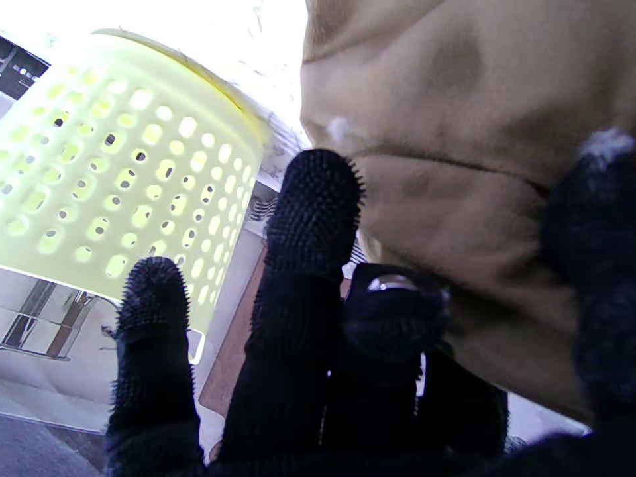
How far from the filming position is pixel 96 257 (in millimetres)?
232

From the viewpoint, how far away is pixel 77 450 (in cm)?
39.8

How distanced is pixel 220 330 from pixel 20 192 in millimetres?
313

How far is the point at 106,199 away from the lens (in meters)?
0.239

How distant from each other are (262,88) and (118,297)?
0.556 feet

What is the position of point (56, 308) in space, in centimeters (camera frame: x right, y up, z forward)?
(-27.1, -7.3, 39.7)

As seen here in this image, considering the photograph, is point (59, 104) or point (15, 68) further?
point (15, 68)

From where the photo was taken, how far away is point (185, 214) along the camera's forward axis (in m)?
0.265

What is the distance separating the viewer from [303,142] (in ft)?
1.043

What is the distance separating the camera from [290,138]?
32.0cm

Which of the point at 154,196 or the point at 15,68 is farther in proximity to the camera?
the point at 15,68

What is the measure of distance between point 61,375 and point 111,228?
257mm

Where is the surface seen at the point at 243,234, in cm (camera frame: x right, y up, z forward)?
(-10.3, 0.6, 52.0)

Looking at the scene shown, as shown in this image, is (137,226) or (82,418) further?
(82,418)

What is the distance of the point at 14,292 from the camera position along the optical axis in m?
0.383

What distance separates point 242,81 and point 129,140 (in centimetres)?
8.6

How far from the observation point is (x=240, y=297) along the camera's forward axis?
51.1 cm
